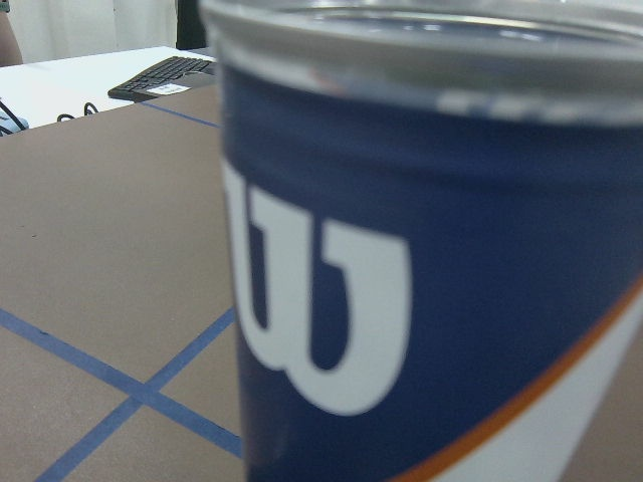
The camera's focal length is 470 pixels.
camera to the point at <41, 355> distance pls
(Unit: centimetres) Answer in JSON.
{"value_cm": 27.4}
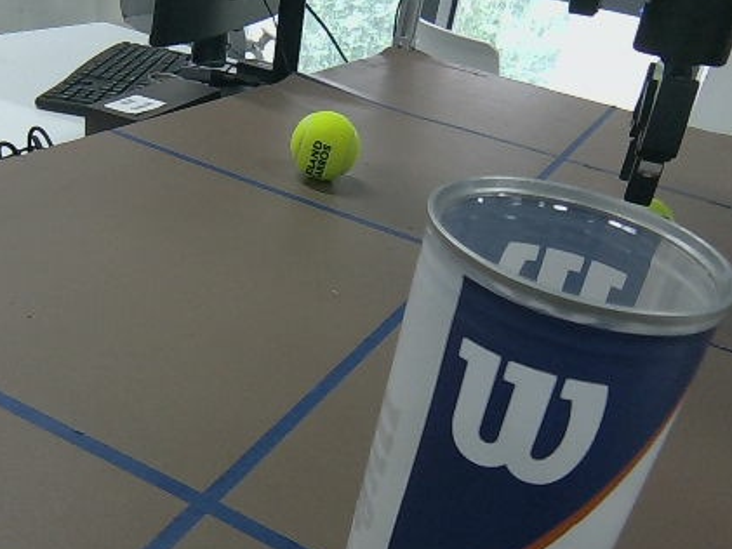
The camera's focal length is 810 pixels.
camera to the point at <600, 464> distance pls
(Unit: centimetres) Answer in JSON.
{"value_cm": 19.4}
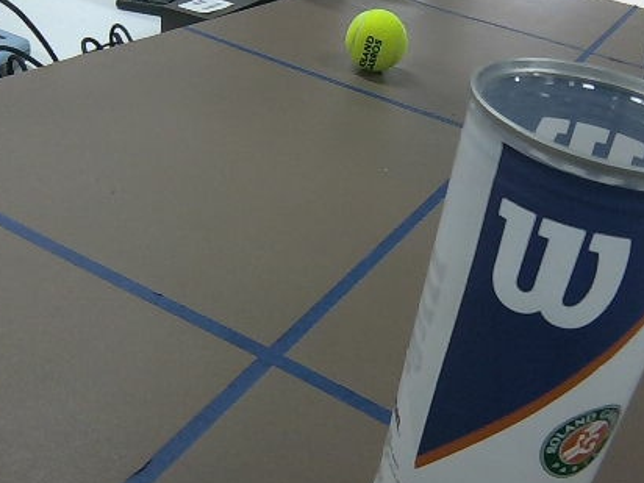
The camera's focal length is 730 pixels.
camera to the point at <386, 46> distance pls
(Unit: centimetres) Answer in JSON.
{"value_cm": 78.1}
